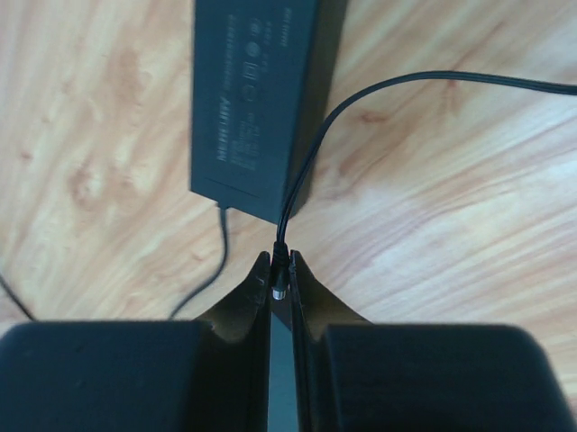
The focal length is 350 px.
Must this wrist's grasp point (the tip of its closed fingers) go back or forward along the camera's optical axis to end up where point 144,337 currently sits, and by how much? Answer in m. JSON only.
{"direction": "back", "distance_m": 0.116}

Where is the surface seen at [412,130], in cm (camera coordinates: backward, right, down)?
(-15.9, 5.9, -3.8)

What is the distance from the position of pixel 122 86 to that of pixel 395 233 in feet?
0.64

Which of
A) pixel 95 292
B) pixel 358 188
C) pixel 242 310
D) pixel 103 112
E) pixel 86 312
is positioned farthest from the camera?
pixel 86 312

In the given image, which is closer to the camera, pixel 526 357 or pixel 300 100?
pixel 526 357

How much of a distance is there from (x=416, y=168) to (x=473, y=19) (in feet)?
0.21

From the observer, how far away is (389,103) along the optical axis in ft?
0.52

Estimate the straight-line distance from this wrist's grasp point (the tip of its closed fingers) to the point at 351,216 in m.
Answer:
0.06

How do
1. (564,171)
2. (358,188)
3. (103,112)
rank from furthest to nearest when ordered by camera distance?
(103,112)
(358,188)
(564,171)

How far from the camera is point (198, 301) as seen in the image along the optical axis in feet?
0.92

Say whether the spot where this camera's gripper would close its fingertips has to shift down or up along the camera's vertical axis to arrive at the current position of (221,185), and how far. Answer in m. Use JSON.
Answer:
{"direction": "up", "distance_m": 0.035}

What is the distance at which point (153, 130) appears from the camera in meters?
0.23

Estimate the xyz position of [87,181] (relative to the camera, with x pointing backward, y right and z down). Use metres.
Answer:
(-0.285, -0.162, -0.027)

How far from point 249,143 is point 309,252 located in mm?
83

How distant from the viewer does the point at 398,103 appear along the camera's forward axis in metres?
0.16

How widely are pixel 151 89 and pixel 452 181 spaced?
0.601 ft

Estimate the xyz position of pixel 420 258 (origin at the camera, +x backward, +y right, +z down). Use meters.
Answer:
(-0.181, 0.071, 0.023)

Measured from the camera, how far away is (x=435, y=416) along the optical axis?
0.094 feet

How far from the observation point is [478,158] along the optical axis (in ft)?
0.50

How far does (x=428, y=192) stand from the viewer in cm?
16.7

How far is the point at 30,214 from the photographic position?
35.0cm

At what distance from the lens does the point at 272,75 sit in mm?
141

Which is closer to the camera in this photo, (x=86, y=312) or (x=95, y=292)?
(x=95, y=292)

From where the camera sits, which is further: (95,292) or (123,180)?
(95,292)

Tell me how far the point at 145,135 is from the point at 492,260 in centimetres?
22.0

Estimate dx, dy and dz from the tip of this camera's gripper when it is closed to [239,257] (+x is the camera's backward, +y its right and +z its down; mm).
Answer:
(-91, -30, 10)

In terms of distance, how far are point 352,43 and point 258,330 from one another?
137 mm
